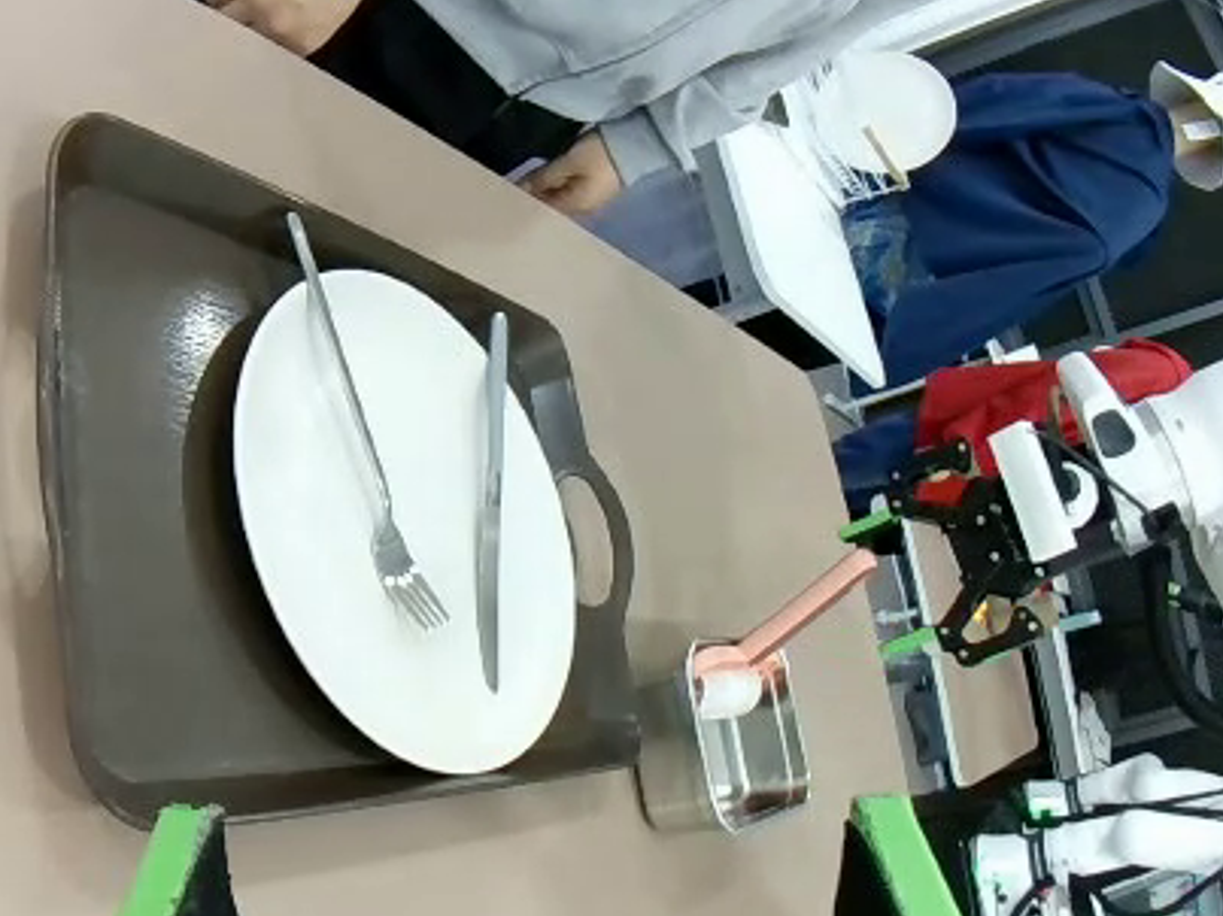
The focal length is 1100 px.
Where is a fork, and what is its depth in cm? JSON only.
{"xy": [408, 589], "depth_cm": 52.0}
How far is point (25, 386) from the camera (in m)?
0.385
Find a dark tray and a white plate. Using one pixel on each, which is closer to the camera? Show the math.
Dark tray: pixel (192, 696), depth ≈ 41.1 cm
White plate: pixel (408, 687), depth ≈ 50.5 cm
Depths: 41.1 < 50.5
Answer: dark tray
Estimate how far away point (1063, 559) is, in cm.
60.0
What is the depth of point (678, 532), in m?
0.846
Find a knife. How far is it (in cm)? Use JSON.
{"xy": [502, 326], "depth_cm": 62.8}
